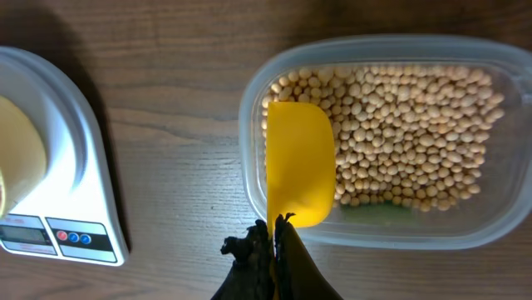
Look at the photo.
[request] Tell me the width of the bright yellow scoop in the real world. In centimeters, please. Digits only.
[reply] 2.9
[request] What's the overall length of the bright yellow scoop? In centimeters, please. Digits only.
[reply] 5.3
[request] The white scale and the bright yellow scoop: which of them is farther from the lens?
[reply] white scale
